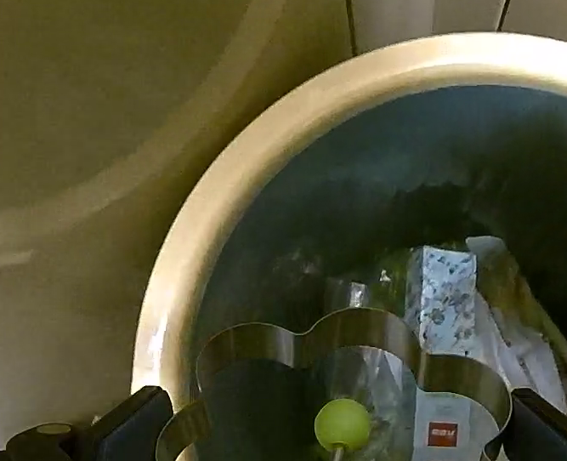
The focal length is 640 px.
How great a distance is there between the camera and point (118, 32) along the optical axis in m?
0.201

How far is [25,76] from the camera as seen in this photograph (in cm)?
18.2

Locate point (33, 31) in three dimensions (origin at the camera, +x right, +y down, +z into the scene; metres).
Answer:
(-0.075, -0.058, 0.172)

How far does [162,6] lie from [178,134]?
0.067 meters

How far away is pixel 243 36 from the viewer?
10.02 inches

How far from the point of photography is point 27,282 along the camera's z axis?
0.806ft

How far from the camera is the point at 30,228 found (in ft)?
0.751

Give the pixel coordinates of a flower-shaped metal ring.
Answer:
[331,427]

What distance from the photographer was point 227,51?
0.252 m

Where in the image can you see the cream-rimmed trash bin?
(185, 257)

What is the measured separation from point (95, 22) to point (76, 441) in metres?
0.133

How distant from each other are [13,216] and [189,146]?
87 millimetres

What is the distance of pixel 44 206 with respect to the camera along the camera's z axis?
22.8 centimetres

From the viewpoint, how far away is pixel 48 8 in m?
0.171

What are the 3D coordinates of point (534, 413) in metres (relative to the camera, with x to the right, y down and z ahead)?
(0.053, 0.039, 0.124)
